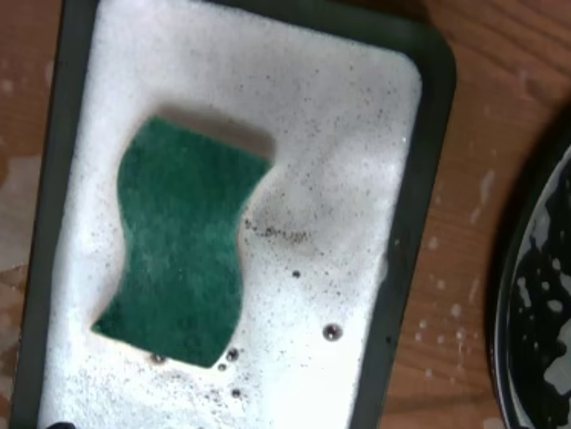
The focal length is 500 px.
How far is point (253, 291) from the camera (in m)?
0.281
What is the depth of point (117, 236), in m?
0.267
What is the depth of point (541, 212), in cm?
29.7
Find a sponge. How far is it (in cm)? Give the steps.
Location: (181, 244)
Edge pixels: (156, 356), (201, 133)
Apparent span = √((201 - 156)² + (356 - 133)²) = 227 px
Physical span ≈ 12.2 cm
Depth = focal length · physical span / apparent span = 500 · 12.2 / 227 = 26.9 cm
